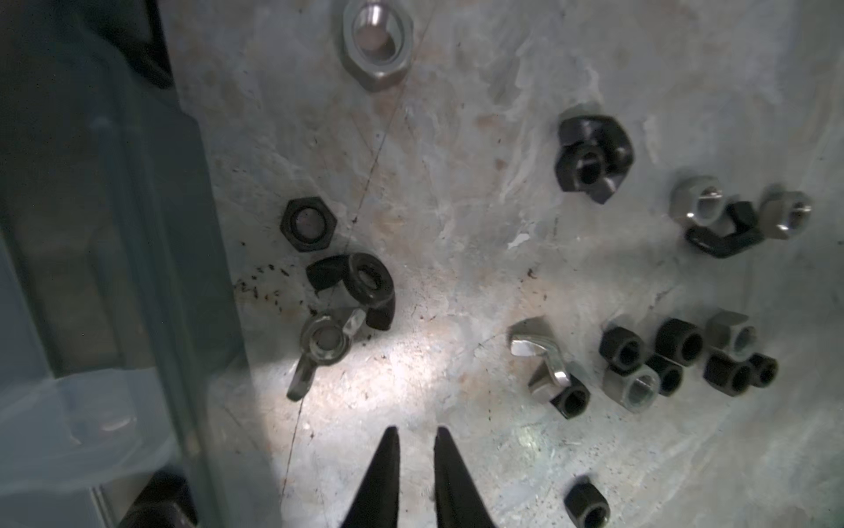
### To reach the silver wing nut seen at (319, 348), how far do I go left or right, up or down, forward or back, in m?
0.038 left, 0.007 up, 0.033 forward

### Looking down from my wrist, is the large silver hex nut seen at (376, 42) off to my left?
Yes

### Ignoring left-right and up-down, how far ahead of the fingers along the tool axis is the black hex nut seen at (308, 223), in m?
0.046

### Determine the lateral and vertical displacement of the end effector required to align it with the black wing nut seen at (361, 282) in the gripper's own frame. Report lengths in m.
0.018 left, 0.036 up

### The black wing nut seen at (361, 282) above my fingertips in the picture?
Yes

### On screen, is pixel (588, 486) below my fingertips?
Yes

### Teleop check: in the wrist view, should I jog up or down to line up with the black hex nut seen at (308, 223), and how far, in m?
0.052 up

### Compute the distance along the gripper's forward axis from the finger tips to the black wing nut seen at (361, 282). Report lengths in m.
0.032

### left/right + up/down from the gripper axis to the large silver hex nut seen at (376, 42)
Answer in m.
0.013 left, 0.108 up

